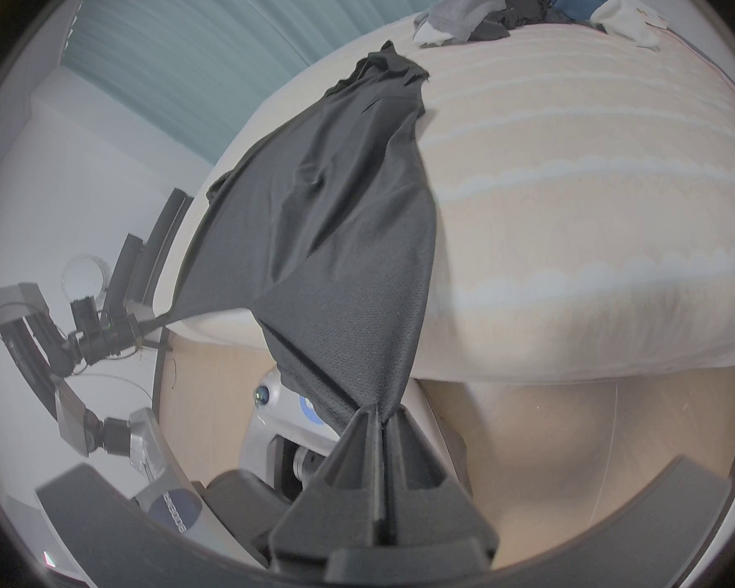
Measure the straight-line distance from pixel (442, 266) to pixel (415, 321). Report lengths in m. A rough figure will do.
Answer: 0.04 meters.
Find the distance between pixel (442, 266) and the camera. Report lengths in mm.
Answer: 122 millimeters.
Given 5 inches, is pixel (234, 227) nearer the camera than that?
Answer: Nope.
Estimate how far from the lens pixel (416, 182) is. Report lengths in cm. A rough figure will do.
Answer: 14 centimeters.
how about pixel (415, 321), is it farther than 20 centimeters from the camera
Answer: Nope.
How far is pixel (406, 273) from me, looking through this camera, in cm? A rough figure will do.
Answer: 12 centimeters.
